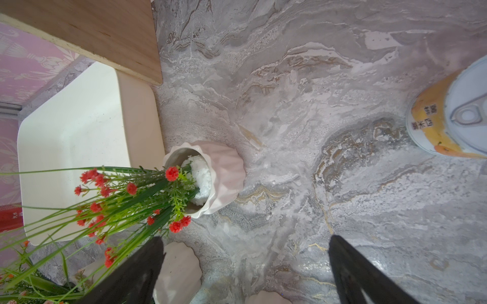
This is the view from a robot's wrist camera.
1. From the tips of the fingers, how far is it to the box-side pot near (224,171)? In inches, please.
4.6 inches.
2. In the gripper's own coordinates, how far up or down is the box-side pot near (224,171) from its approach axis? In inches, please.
1.1 inches down.
